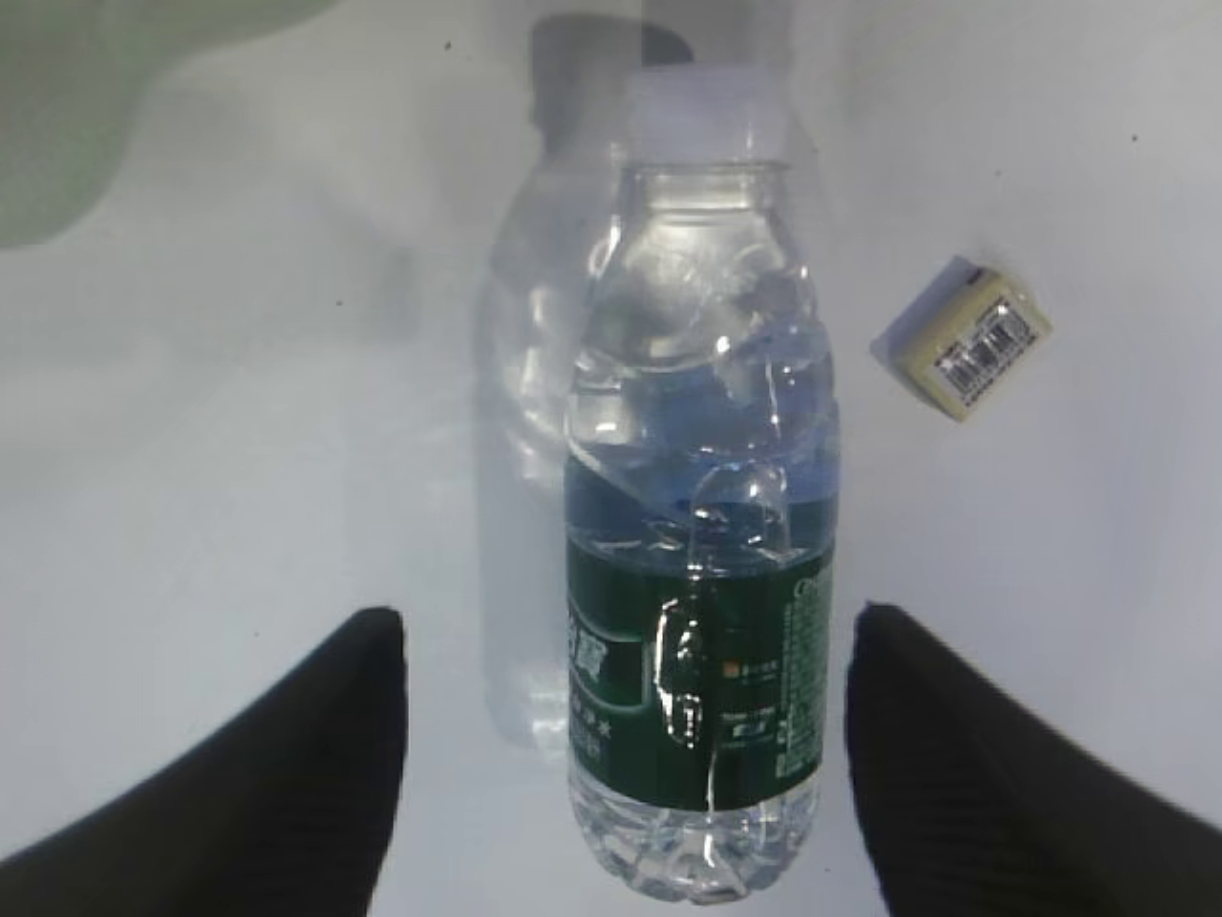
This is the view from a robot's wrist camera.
| longest side of the eraser | 33 mm |
| the eraser grip opening | 23 mm |
| distance between the bottle at x=697, y=575 and the eraser at x=965, y=339 | 94 mm |
